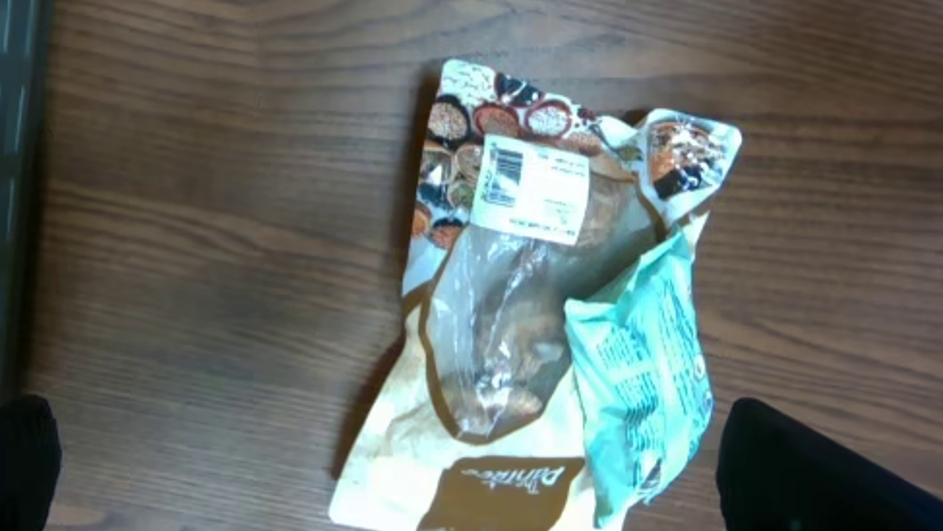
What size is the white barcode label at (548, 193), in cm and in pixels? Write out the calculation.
Physical size ≈ 4.9 cm
Edges: (479, 179), (586, 201)
Size in pixels = √((586 − 479)² + (201 − 179)²) = 109 px
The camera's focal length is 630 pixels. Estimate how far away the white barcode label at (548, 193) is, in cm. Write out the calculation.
Depth = focal length × physical size / size in pixels = 630 × 4.9 / 109 = 28.3 cm
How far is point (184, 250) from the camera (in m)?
0.30
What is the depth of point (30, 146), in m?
0.28
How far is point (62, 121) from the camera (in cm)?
29.0
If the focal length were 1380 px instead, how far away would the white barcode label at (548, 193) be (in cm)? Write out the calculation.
Depth = focal length × physical size / size in pixels = 1380 × 4.9 / 109 = 62.0 cm
